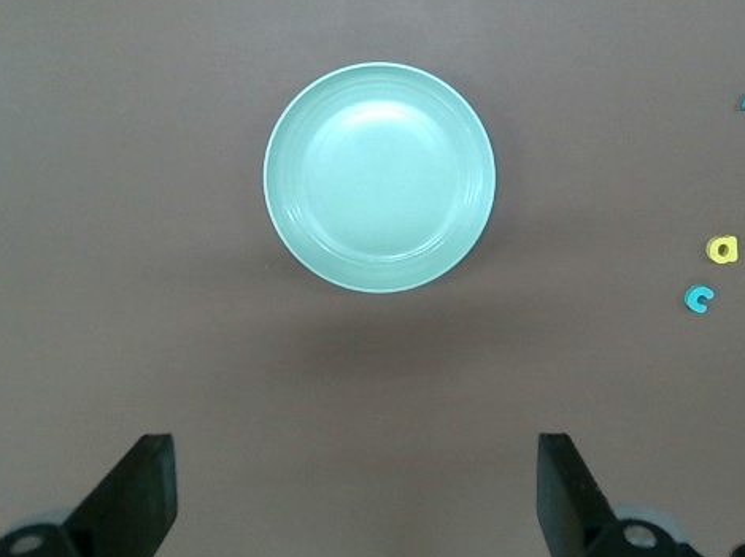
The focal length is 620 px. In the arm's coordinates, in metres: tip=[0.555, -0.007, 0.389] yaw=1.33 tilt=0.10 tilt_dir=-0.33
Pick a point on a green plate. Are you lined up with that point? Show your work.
Green plate: at (380, 178)
Where the gripper would land: (389, 202)
Error right in the picture: about -0.007 m
Error up in the picture: about 0.021 m
Picture right, in the arm's axes = (cos(yaw), sin(yaw)) = (cos(1.33), sin(1.33)) = (0.238, 0.971)
Picture up, in the arm's axes = (-sin(yaw), cos(yaw)) = (-0.971, 0.238)
Move = error right * picture right + error up * picture up = -0.007 * (0.238, 0.971) + 0.021 * (-0.971, 0.238) = (-0.022, -0.002) m
Target = tip + move = (0.555, -0.007) + (-0.022, -0.002) = (0.533, -0.009) m
Length of the move = sqrt((-0.022)^2 + (-0.002)^2) = 0.022 m
Lined up (within 0.02 m)? 0.022 >= 0.02, so no
